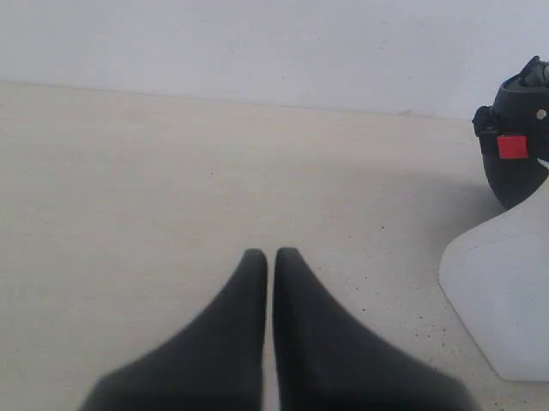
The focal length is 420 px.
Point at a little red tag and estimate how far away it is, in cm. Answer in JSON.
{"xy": [512, 146], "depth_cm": 38.2}
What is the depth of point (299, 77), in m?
0.666
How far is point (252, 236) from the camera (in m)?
0.414
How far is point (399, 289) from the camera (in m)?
0.381
